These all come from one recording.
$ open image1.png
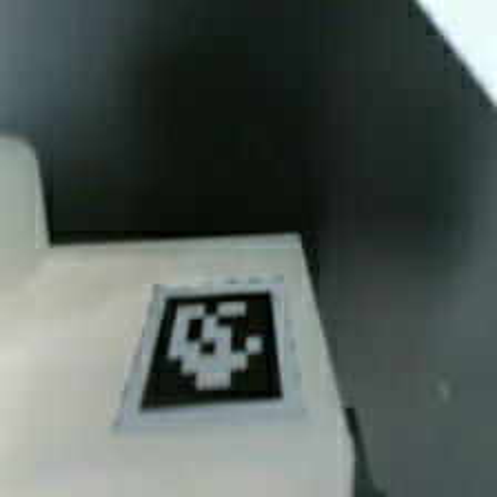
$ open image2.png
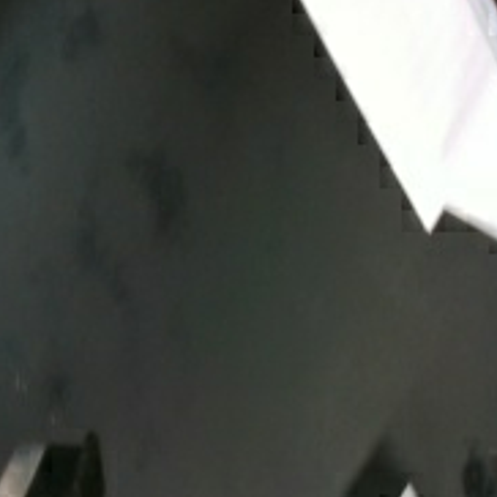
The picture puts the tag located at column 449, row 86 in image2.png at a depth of 17.0 centimeters.
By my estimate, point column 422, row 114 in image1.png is 9.4 centimeters from the camera.
